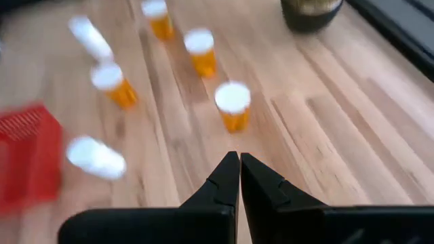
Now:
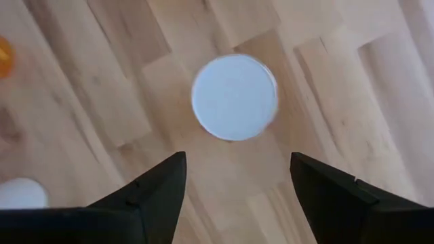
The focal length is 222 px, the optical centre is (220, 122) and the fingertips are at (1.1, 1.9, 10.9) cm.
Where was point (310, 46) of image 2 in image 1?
[279, 97]
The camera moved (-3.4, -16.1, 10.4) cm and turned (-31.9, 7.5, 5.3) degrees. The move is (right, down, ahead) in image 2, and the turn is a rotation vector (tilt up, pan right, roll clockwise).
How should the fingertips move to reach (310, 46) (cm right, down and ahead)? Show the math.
Same point in image 1: (279, 97)
Lens distortion: small
Without the rotation = (279, 97) rotated by (31.9, -7.5, -5.3) degrees = (250, -56)
Disparity in y = -56 - 46 = -102 px
Pixels from centre = -56 - 122 = -178 px
Depth = (focal length * move down - pixels from centre * move ahead) / disparity = (222 * (-16.1) - (-178) * 10.4) / (-102) = (-3574.2 - (-1851.2)) / (-102) = -1723 / (-102) = 16.9 cm
Right of the camera = (x - centre x) * depth / focal length = (310 - 220) * 16.9 / 222 = 6.9 cm
Down from the camera = (y - centre y) * depth / focal length = (46 - 122) * 16.9 / 222 = -5.8 cm
Offset = (right, down, depth) - fingertips = (6.9, -5.8, 16.9) - (1.1, 1.9, 10.9) = (5.8, -7.7, 6.0) cm
Would closing now pinch that exact spot? no
